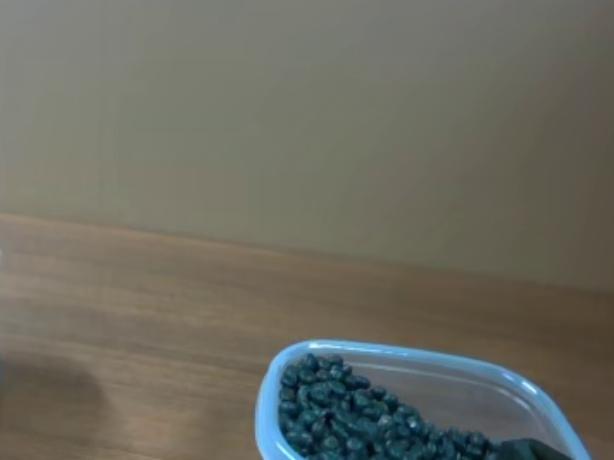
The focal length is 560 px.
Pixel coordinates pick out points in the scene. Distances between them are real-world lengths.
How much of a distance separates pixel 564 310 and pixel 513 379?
302 millimetres

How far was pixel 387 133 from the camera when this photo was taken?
23.56 inches

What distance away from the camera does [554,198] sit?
62.6 cm

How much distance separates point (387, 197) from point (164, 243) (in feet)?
0.813

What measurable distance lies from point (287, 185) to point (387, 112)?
5.01 inches

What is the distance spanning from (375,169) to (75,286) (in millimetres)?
329

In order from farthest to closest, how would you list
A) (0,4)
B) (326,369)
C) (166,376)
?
1. (0,4)
2. (166,376)
3. (326,369)

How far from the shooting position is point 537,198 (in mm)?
625

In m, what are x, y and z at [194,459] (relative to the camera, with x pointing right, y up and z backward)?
(-0.069, -0.140, -0.328)

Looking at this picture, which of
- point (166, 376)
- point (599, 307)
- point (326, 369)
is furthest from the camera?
point (599, 307)

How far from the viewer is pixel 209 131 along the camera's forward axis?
0.594 meters

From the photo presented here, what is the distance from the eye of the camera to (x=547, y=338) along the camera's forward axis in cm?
53.9

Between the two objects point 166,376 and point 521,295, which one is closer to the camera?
point 166,376

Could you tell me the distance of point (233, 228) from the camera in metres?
0.634

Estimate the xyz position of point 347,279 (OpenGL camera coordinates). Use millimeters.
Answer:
(40, -53, -590)

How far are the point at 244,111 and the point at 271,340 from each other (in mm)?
252

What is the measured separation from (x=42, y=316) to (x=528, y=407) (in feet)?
1.191

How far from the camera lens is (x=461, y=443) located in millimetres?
330

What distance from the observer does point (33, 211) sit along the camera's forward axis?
0.624 meters

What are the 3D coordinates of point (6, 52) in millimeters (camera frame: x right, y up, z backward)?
(-317, 188, -562)

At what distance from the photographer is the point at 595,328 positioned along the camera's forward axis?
57.7cm

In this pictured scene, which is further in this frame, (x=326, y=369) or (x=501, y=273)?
(x=501, y=273)

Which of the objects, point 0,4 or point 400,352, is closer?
point 400,352
